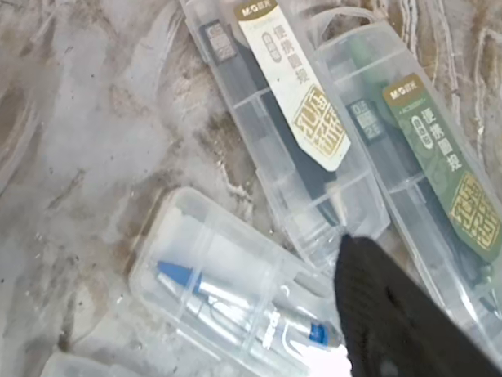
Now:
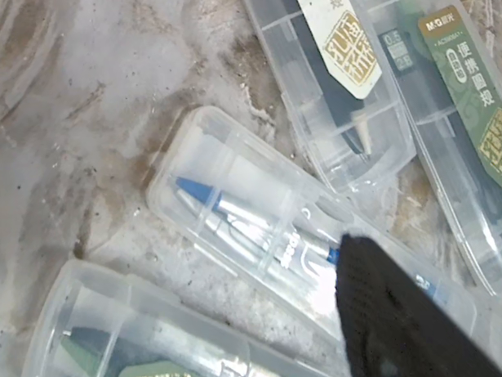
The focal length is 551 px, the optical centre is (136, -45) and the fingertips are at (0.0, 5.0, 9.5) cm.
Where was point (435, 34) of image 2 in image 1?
[399, 102]
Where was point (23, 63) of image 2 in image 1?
[4, 154]
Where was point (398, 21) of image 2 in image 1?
[364, 91]
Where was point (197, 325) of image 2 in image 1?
out of view
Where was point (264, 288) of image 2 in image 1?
[248, 371]
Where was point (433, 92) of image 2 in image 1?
[402, 160]
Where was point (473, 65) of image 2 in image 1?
[439, 131]
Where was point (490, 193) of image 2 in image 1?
[466, 258]
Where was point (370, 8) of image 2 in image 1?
[336, 80]
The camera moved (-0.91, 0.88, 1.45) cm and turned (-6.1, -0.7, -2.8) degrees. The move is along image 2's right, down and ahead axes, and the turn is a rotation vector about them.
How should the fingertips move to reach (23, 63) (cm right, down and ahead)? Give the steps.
Same point in image 1: (4, 154)
Lens distortion: small, but non-square pixels can throw off triangulation
Estimated depth ≈ 21.0 cm
Right of the camera ≈ -4.3 cm
Down from the camera ≈ 3.8 cm
From the fingertips = (right, down, depth) − fingertips = (-4.3, 3.8, 21.0) − (0.0, 5.0, 9.5) = (-4.3, -1.2, 11.5) cm
Between the fingers? no
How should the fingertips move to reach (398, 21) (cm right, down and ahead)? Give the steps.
Same point in image 1: (364, 91)
Lens distortion: small
Corrected for the turn = (364, 91) rotated by (6.1, 0.7, 2.8) degrees = (362, 42)
Parallax in x = 362 − 398 = -36 px
Pixels from centre = 362 − 136 = 226 px
Depth = (focal length × move right − pixels from centre × move ahead) ÷ parallax = (551 × (-0.91) − 226 × 1.45) ÷ (-36) = (-501.41 − 327.7) ÷ (-36) = -829.11 ÷ (-36) = 23.0 cm
Right of the camera ≈ 11.0 cm
Down from the camera ≈ 2.6 cm
From the fingertips = (right, down, depth) − fingertips = (11.0, 2.6, 23.0) − (0.0, 5.0, 9.5) = (11.0, -2.4, 13.5) cm
Between the fingers? no
